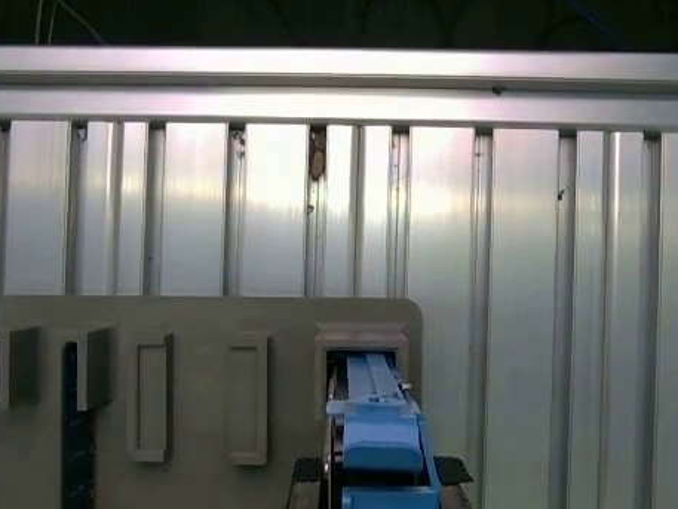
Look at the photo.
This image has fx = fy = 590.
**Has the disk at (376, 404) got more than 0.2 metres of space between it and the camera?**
No

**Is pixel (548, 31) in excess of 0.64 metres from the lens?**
Yes

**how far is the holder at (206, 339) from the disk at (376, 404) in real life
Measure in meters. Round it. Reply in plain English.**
0.14 metres or so.

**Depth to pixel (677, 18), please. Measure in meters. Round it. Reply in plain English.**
About 1.10 metres from the camera.

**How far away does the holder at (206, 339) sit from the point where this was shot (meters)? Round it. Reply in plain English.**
Somewhere near 0.28 metres.

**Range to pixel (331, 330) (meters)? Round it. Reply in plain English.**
Maybe 0.26 metres.

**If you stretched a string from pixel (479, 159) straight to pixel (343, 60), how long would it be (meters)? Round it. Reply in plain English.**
roughly 0.08 metres

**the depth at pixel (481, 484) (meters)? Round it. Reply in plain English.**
Its depth is about 0.28 metres.

